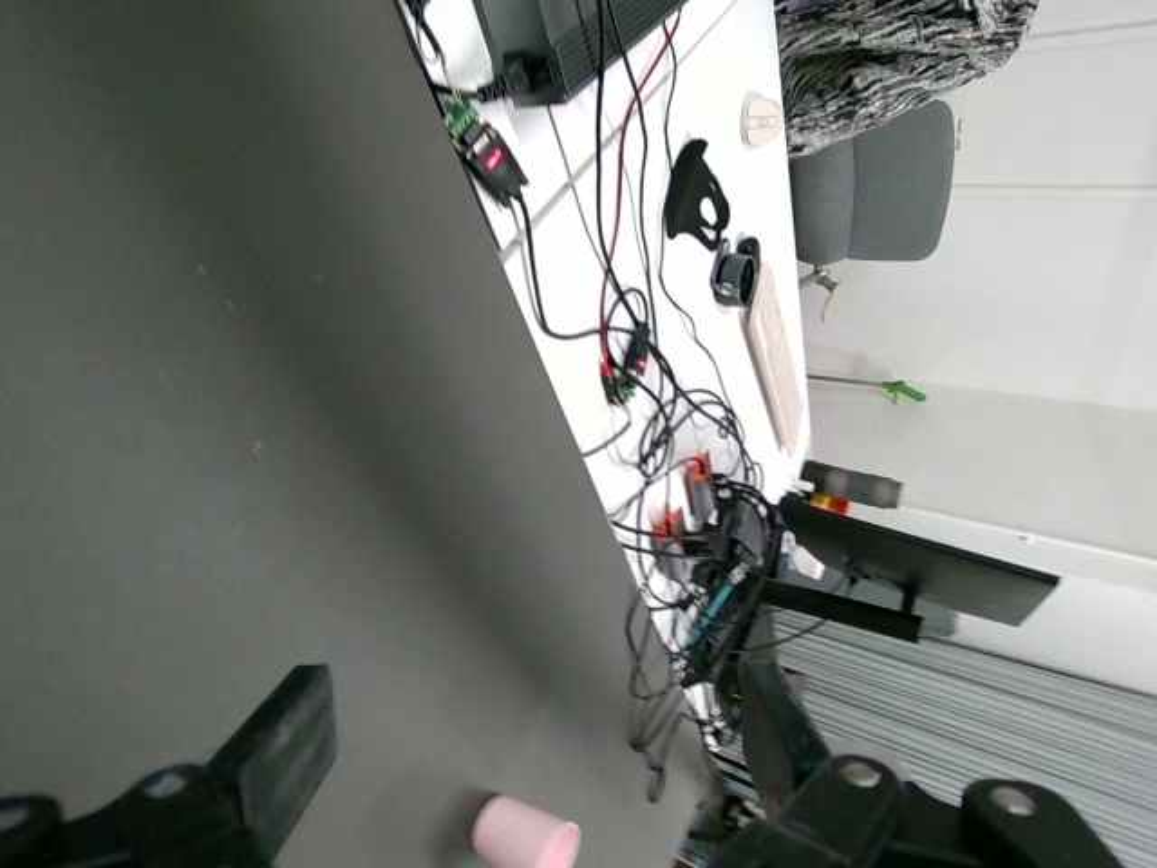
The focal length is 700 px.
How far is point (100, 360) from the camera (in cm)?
33.7
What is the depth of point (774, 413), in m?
1.285
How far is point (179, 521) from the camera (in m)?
0.384
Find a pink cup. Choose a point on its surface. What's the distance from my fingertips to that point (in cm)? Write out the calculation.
Where the fingertips would meet: at (540, 706), depth: about 16.4 cm
Pink cup: at (516, 836), depth: about 66.3 cm
Forward = object depth - fingertip depth = 66.3 - 16.4 = 49.9 cm
Right of the fingertips: about -5.5 cm
Down from the fingertips: about 31.4 cm
Distance = sqrt(forward^2 + right^2 + down^2) = sqrt(49.9^2 + (-5.5)^2 + 31.4^2) = 59.2 cm
